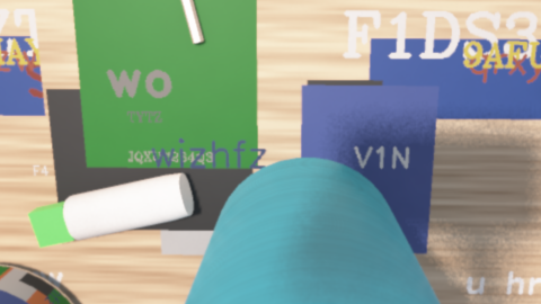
camera range to the plug near (113, 209) - 0.162 metres
the spot at (175, 100) distance to camera - 0.165 metres
the spot at (290, 181) depth value - 0.143 metres
depth order the spot at (330, 179) vs the spot at (487, 296) - farther - The spot at (487, 296)
